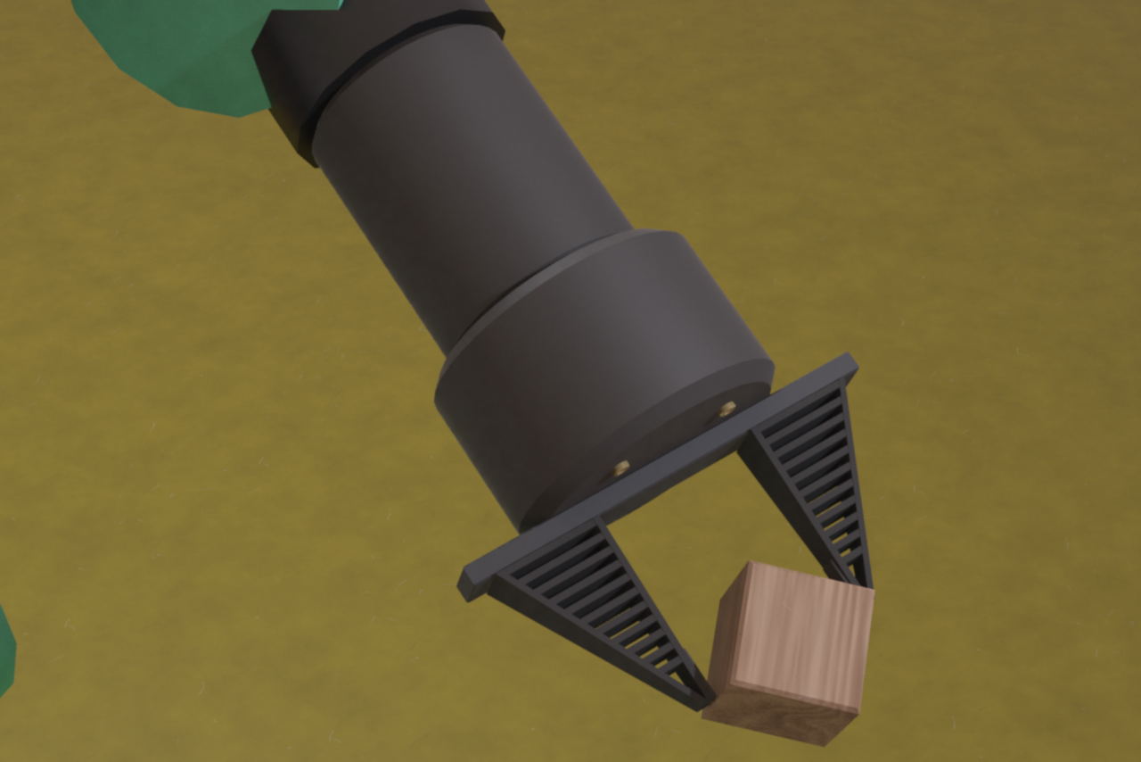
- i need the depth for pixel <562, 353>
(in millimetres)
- 546 millimeters.
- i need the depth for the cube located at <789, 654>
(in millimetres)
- 543 millimeters.
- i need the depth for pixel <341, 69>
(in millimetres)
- 581 millimeters.
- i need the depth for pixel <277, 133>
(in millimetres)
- 3495 millimeters.
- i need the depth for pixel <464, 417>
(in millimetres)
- 565 millimeters.
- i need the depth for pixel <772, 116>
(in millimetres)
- 3560 millimeters.
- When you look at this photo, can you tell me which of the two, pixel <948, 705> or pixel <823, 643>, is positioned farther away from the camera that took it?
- Pixel <948, 705>.
